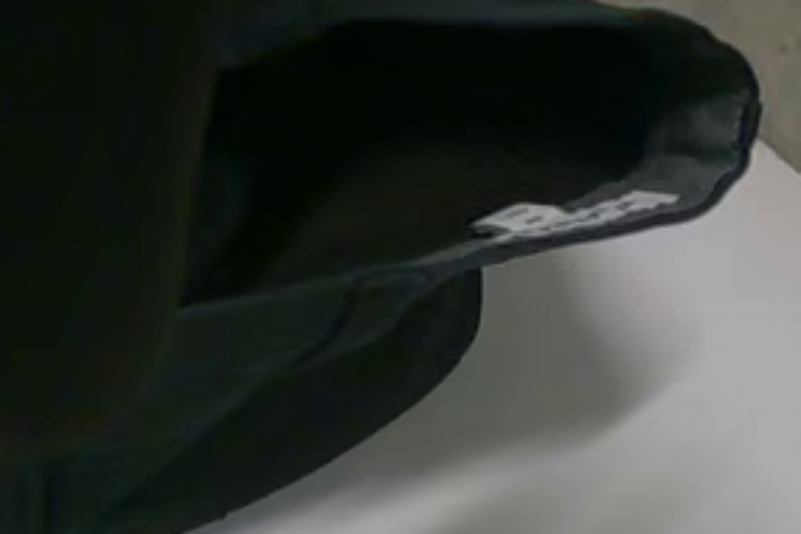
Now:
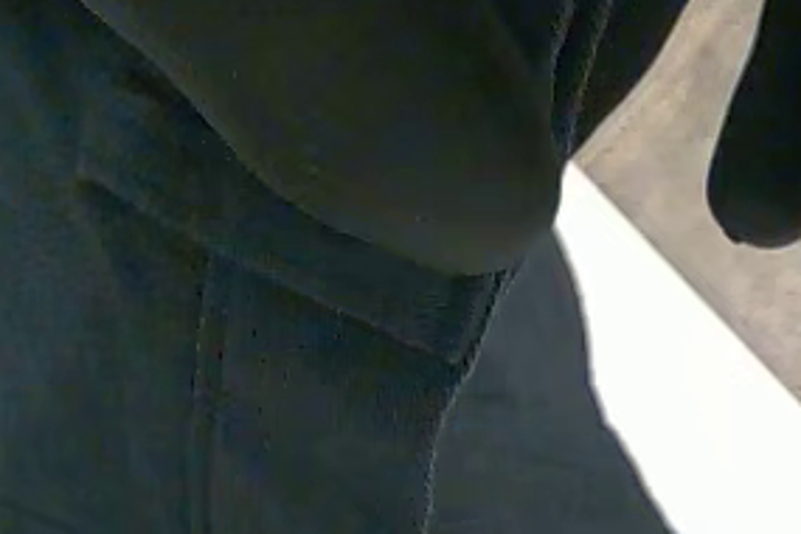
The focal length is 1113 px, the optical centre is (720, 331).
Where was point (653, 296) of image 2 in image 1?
hidden
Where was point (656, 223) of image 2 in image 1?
hidden
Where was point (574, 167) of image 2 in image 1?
hidden
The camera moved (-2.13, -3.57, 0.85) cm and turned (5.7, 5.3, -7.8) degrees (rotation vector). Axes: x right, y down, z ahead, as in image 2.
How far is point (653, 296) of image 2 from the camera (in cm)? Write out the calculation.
Match in image 1: hidden, so can't triangulate
Depth by eye ~ 68.3 cm
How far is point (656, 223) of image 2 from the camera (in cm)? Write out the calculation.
Match in image 1: hidden, so can't triangulate
Depth by eye ~ 74.0 cm
